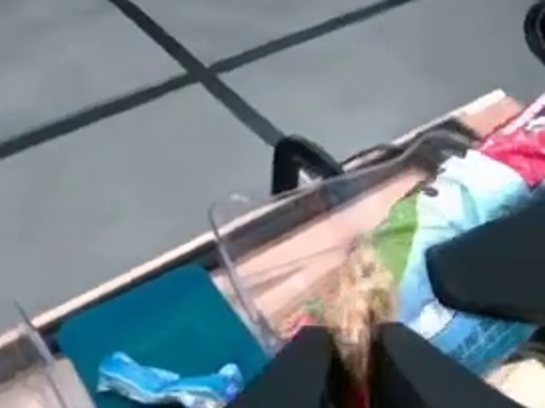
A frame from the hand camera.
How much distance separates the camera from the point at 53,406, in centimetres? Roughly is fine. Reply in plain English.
Relative to the camera, the point at 53,406 sits at a depth of 52 cm.
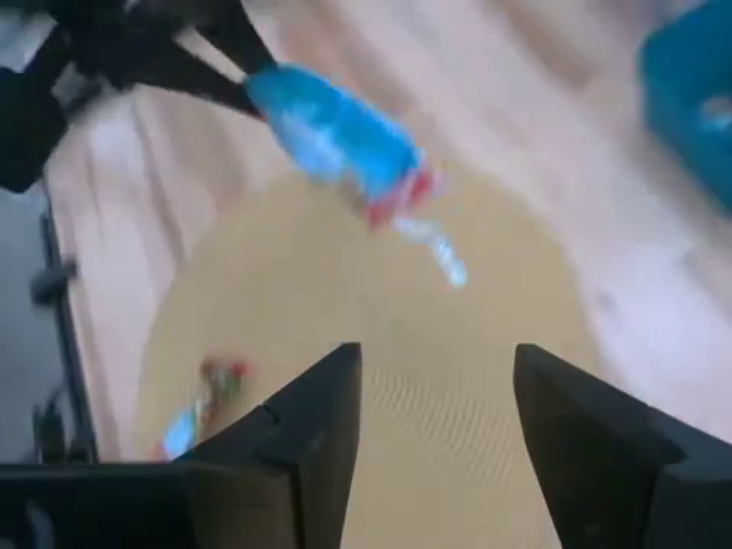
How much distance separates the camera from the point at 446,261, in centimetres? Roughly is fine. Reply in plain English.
Relative to the camera, the point at 446,261 sits at a depth of 37 cm.
